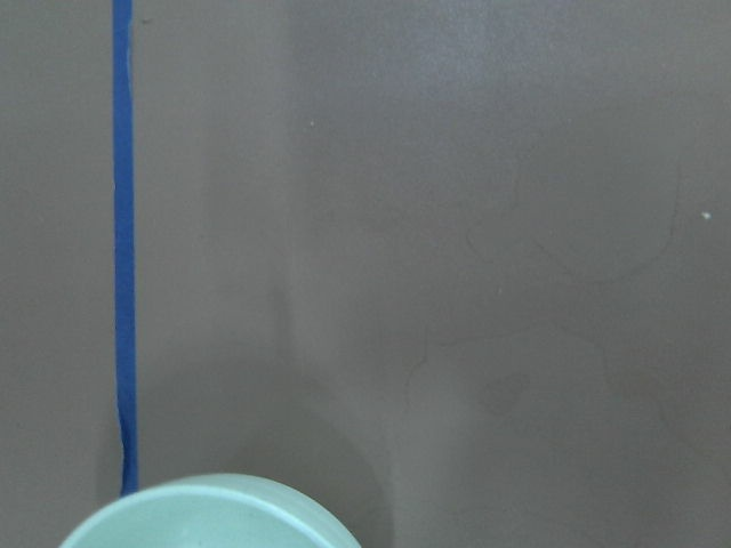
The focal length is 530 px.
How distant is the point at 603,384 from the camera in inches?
8.53

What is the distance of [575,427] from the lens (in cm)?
21.7

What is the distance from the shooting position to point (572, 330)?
8.59 inches

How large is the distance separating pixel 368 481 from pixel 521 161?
0.501 ft

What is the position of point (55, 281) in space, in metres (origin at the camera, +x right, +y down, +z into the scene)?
(-0.148, 0.004, 0.251)

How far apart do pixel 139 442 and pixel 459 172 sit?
0.192 meters

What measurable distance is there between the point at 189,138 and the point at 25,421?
159 millimetres

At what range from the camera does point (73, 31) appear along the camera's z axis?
9.83 inches

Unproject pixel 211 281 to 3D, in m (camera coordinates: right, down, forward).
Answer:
(-0.071, 0.004, 0.242)

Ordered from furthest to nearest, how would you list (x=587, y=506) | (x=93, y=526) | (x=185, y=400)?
(x=185, y=400) > (x=587, y=506) > (x=93, y=526)

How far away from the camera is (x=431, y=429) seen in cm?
22.6

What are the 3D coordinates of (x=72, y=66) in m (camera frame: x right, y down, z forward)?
(-0.139, -0.098, 0.249)

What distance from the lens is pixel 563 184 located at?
0.724 feet

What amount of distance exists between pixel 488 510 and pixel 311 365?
0.097 meters

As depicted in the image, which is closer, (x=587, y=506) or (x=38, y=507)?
(x=587, y=506)

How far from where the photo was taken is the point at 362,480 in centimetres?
22.9

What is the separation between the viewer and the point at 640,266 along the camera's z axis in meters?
0.216

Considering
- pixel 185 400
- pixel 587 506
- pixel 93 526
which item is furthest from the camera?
pixel 185 400

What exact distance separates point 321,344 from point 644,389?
0.136 m

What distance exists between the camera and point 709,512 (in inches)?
8.21

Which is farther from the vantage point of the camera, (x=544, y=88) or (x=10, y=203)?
(x=10, y=203)

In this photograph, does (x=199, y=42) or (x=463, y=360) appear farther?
(x=199, y=42)

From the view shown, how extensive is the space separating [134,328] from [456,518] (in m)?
0.168
